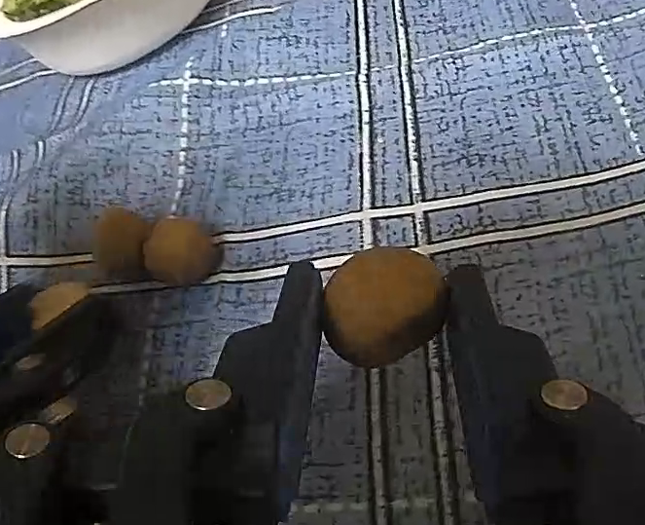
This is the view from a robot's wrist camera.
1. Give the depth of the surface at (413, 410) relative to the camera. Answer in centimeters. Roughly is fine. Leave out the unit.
15
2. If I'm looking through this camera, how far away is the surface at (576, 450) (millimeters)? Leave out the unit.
69
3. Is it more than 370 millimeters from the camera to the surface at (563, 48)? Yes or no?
no
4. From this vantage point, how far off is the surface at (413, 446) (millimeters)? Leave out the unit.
140
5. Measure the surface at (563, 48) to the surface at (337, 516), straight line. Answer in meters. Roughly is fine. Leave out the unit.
0.17
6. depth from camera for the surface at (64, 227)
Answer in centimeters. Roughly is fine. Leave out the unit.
22
